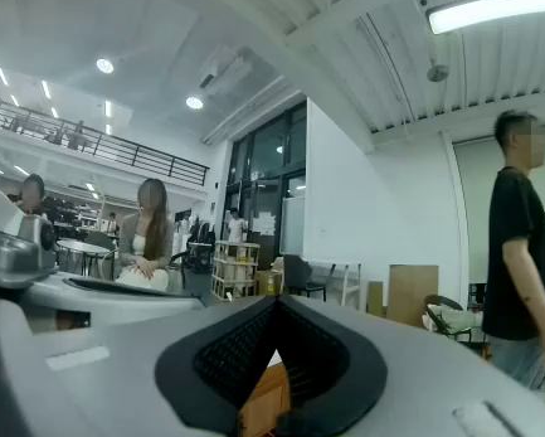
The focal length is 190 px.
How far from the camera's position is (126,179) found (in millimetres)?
5004

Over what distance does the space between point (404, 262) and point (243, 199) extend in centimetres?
419.1

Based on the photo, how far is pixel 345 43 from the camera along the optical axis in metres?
1.170

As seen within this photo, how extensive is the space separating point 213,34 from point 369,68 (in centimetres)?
374.8

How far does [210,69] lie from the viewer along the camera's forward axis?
3.705 metres

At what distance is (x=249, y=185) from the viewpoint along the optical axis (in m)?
5.103

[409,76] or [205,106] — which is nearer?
[409,76]

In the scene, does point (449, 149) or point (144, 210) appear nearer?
point (144, 210)

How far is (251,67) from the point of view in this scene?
12.599ft

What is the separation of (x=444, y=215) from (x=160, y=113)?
766.2 cm

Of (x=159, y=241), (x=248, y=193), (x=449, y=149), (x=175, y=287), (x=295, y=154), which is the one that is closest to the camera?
(x=159, y=241)

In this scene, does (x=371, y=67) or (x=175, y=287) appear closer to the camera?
(x=371, y=67)

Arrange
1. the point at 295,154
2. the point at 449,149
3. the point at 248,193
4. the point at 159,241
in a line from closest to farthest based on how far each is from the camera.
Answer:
the point at 159,241 < the point at 449,149 < the point at 295,154 < the point at 248,193

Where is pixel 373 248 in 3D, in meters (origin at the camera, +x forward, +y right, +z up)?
(2.365, 1.348, -0.424)

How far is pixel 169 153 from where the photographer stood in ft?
18.914

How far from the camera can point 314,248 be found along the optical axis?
10.035 feet

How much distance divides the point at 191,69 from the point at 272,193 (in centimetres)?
388.6

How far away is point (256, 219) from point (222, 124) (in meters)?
3.287

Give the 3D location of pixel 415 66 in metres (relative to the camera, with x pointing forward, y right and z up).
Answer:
(1.180, 1.350, 1.408)

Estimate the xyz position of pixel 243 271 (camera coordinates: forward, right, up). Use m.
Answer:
(2.939, -0.455, -0.834)

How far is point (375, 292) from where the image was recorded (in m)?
2.213

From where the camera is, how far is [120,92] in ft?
13.840

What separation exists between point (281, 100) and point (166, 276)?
14.885 ft
